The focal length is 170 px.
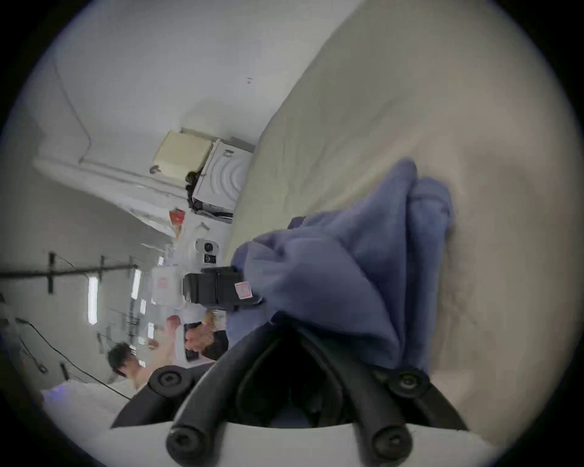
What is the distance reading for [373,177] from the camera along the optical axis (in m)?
0.12

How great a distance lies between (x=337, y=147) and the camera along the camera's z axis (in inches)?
6.82

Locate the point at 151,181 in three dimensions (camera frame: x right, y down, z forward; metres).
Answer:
(-1.725, -0.641, 1.608)

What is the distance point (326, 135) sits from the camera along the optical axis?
20.4 cm

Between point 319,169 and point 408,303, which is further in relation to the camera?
point 319,169

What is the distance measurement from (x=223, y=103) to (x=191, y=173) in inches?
23.85

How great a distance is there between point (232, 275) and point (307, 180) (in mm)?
150

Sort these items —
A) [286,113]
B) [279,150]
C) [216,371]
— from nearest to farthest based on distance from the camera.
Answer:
[216,371] < [279,150] < [286,113]

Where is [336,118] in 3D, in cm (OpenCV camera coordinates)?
(5.8, -15.2, 19.0)

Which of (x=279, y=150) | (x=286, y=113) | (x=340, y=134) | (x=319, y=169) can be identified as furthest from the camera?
(x=286, y=113)

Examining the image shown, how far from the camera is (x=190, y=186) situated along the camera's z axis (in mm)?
1176

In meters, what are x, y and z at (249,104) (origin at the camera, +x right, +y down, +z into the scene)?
(-0.308, -0.944, 1.009)

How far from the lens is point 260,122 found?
1179mm

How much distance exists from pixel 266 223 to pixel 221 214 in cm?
103.2

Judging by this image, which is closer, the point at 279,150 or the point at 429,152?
the point at 429,152

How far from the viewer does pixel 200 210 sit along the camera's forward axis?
1.14m

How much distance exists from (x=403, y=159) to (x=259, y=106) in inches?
51.62

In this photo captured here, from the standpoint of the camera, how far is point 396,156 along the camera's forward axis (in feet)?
0.33

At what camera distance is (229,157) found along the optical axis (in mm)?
1261

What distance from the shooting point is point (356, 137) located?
145 millimetres

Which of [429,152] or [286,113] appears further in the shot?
[286,113]

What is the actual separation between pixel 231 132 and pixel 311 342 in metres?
1.68

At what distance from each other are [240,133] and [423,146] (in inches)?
63.47
